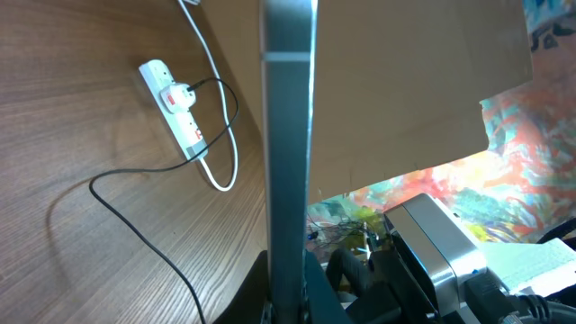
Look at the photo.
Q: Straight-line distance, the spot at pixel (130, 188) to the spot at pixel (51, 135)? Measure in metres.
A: 0.122 metres
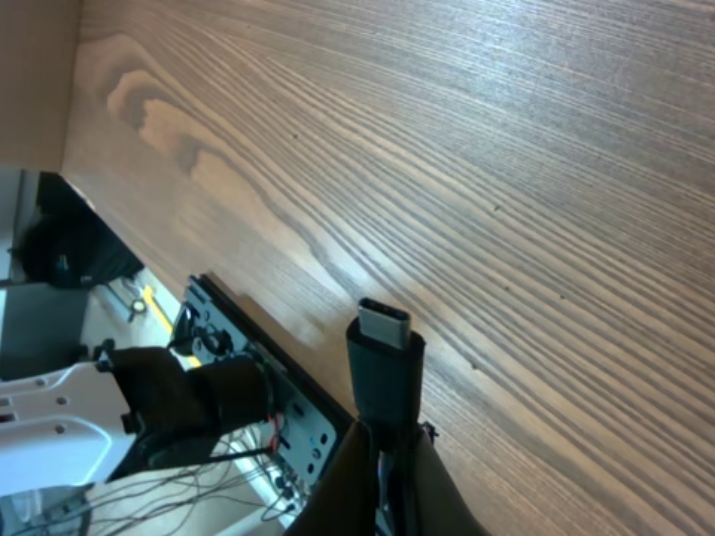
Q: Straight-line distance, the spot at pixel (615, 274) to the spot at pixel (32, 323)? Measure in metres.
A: 2.924 metres
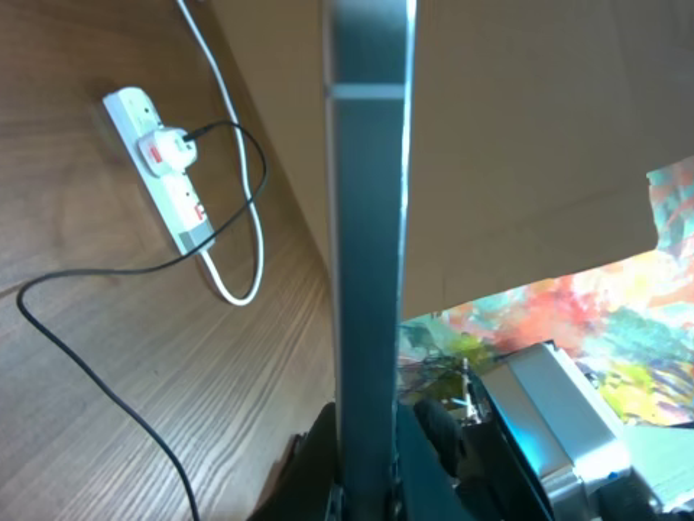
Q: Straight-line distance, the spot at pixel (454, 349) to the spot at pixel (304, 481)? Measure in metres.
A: 2.651 metres
